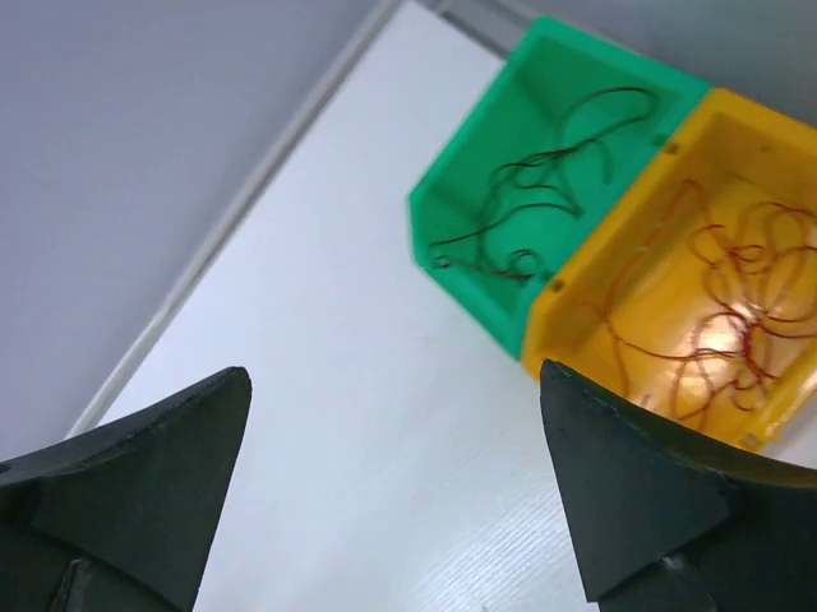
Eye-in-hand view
Q: What is the distance that the fingertips are from the green plastic bin seen at column 498, row 226 in inches? Round it.
A: 10
Q: Does the yellow plastic bin seen at column 682, row 306 lie on the left-hand or right-hand side of the gripper?
A: right
Q: How much farther forward along the tool axis is the yellow plastic bin seen at column 682, row 306 than the fingertips in inches? Round it.
A: 4
